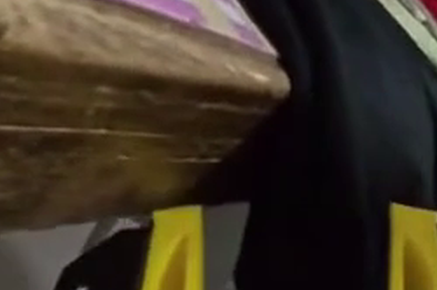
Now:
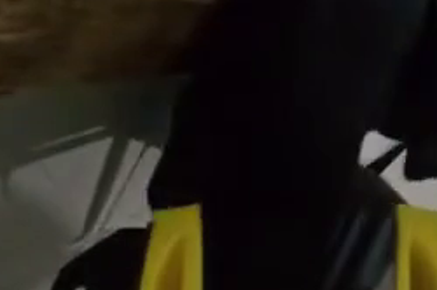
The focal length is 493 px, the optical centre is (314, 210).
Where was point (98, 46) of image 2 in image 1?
[76, 201]
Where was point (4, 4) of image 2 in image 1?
out of view
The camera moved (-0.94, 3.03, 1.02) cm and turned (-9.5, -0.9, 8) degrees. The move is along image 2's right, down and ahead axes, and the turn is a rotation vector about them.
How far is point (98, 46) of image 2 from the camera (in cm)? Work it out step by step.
Same point in image 1: (76, 201)
Lens distortion: too large to triangulate
Depth ≈ 12.7 cm
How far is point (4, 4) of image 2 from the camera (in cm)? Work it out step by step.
Same point in image 1: out of view, so can't triangulate
Depth ≈ 8.9 cm
